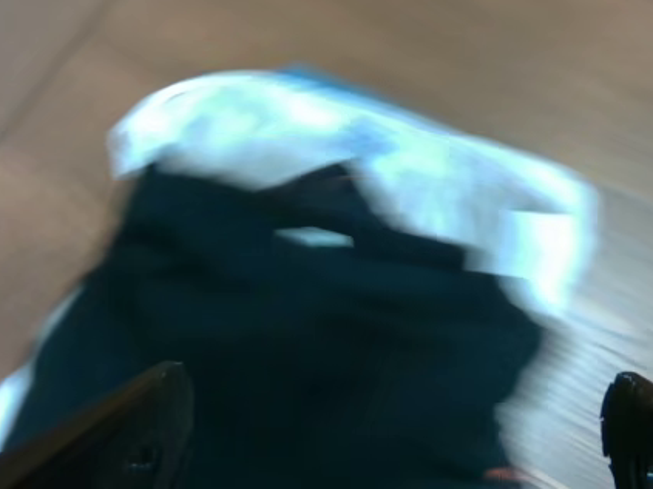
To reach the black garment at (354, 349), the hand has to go left.
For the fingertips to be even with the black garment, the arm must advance 5.7 inches.
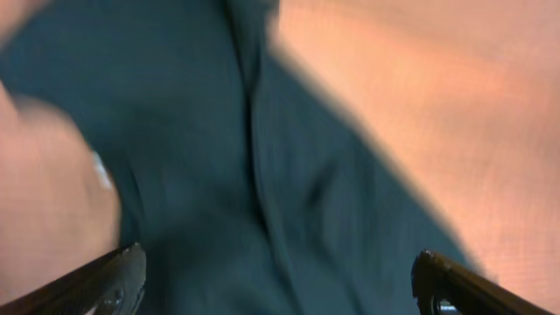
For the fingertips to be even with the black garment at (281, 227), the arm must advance 6.5 inches.
